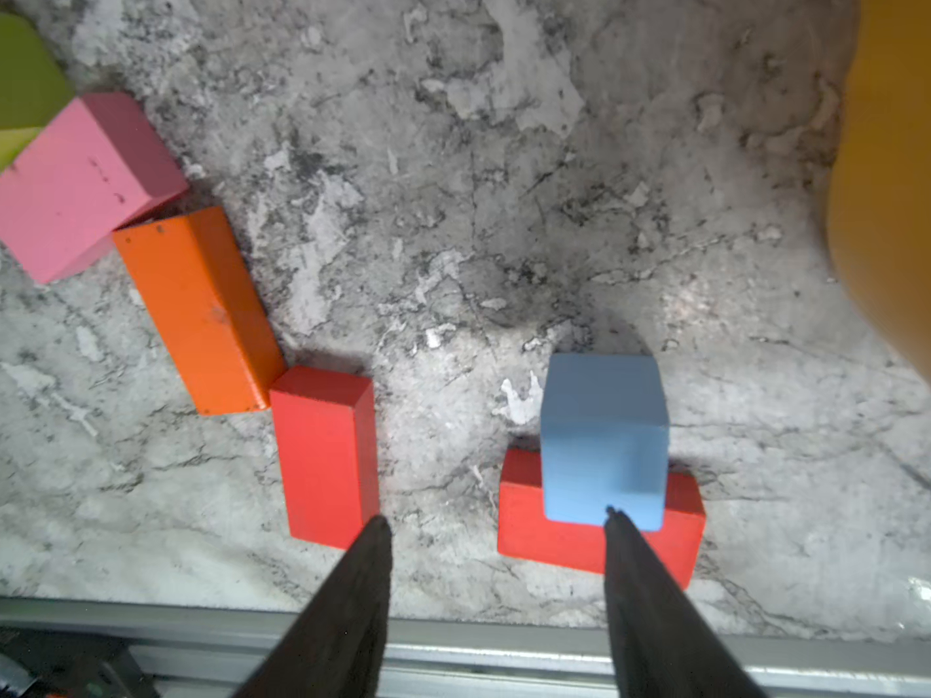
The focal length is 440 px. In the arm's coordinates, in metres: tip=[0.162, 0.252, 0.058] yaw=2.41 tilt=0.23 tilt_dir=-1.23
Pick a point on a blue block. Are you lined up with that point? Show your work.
Blue block: pixel (604, 413)
Spot straight below the gripper: (533, 411)
Gap right in the image ≈ 0.020 m
Gap up in the image ≈ 0.019 m
Image right, in the arm's axes = (cos(yaw), sin(yaw)) = (cos(2.41), sin(2.41)) = (-0.744, 0.668)
Image up, in the arm's axes = (-sin(yaw), cos(yaw)) = (-0.668, -0.744)
Move = gap right * image right + gap up * image up = 0.020 * (-0.744, 0.668) + 0.019 * (-0.668, -0.744) = (-0.028, -0.001) m
New position = tip + move = (0.162, 0.252) + (-0.028, -0.001) = (0.134, 0.251) m
Distance to move = sqrt((-0.028)^2 + (-0.001)^2) = 0.028 m
Lined up (within 0.02 m)? 0.028 >= 0.02, so no
